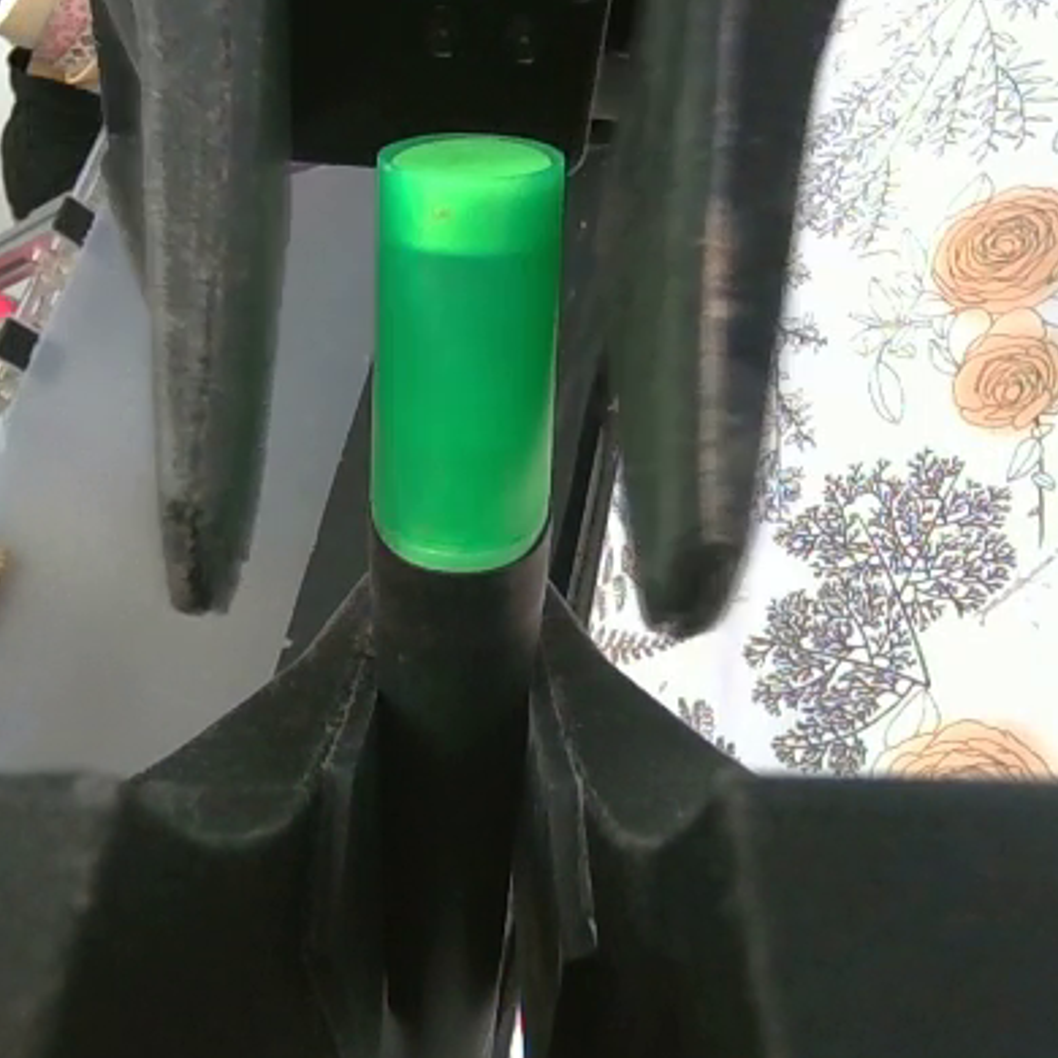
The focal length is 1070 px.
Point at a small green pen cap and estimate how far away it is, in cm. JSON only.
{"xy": [470, 204], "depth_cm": 7.7}
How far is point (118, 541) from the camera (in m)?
0.533
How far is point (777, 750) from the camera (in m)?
0.259
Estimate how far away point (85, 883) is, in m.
0.034
